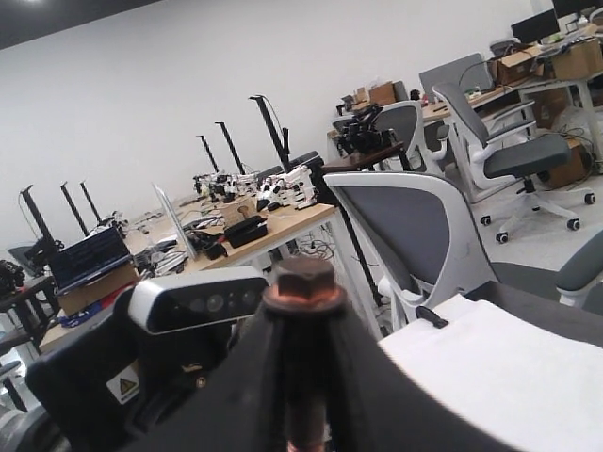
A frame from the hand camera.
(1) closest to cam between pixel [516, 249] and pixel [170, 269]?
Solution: Pixel [170, 269]
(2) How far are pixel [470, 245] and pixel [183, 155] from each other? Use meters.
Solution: 4.5m
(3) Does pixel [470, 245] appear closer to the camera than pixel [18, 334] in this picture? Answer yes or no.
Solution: Yes
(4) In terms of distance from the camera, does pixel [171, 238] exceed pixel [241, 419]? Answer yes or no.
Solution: Yes
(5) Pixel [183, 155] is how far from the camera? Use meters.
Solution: 5.1m
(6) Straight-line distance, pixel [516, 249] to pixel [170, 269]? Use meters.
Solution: 1.9m
